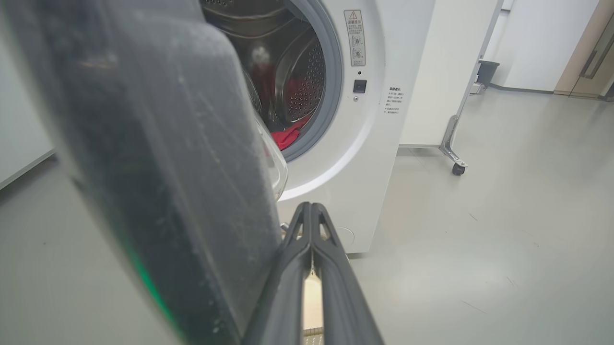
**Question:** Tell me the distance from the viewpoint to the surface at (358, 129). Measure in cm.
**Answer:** About 44 cm

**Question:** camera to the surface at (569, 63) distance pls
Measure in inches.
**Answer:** About 99 in

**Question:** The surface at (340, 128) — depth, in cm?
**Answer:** About 44 cm

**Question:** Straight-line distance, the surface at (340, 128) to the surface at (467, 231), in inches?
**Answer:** About 26 in

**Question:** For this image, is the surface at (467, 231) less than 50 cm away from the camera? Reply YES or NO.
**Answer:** NO

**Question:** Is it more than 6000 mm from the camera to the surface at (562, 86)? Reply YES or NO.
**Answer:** NO

